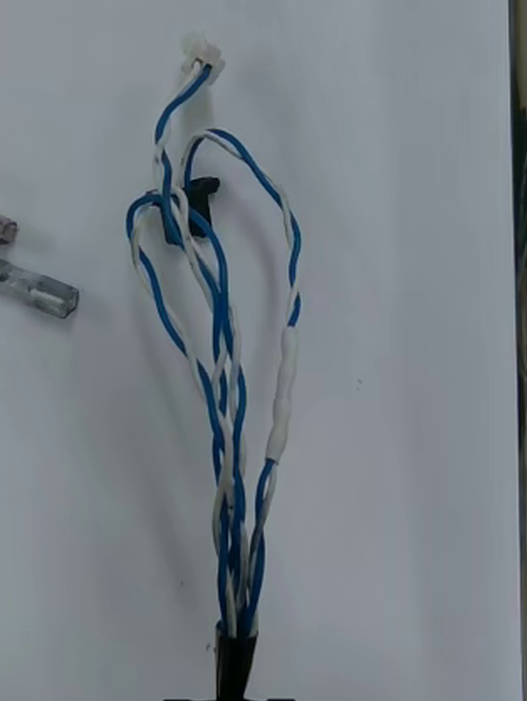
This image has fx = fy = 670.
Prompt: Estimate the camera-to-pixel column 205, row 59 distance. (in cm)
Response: ~12.2 cm

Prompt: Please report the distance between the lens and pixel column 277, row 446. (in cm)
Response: ~13.9 cm

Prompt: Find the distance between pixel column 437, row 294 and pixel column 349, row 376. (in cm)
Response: ~2.4 cm

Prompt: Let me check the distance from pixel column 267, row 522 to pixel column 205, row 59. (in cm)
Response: ~9.2 cm

